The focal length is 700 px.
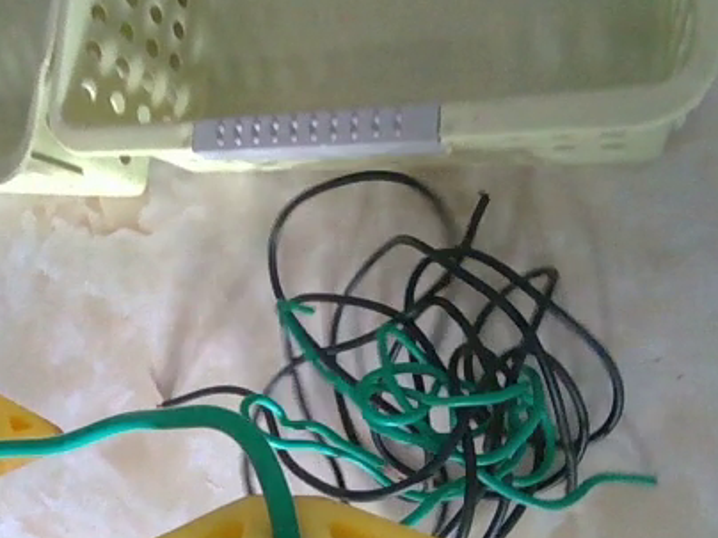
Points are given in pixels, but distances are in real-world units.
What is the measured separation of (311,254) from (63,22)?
13.0 centimetres

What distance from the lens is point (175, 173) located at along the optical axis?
32.0 centimetres

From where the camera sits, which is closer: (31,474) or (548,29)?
(548,29)

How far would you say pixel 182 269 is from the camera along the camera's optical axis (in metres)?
0.311

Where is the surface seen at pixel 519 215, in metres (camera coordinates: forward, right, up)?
(0.263, 0.058, 0.019)

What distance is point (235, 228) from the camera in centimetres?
30.4

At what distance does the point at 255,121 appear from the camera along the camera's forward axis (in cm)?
21.1

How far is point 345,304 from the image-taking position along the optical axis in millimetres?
280

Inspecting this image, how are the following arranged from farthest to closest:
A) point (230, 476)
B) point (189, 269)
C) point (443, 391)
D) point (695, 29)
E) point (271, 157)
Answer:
point (189, 269), point (230, 476), point (443, 391), point (271, 157), point (695, 29)

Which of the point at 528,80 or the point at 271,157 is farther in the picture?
the point at 528,80

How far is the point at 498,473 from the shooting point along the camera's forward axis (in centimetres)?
24.1

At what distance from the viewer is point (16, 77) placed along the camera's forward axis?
1.191 feet

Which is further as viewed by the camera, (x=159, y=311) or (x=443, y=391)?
(x=159, y=311)

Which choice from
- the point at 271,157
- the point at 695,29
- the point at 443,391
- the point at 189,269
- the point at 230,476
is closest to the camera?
the point at 695,29

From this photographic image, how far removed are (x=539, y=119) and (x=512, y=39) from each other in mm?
102

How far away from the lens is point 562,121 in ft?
0.591

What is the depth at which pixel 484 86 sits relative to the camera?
10.74 inches

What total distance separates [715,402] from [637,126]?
4.21 inches

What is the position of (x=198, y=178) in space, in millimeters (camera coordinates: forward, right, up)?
(315, -74, 42)

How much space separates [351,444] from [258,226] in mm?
100

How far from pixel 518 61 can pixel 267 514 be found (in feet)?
0.745

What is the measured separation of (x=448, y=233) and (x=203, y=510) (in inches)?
6.04

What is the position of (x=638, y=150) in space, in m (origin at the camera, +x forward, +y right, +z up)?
(0.237, 0.090, 0.038)
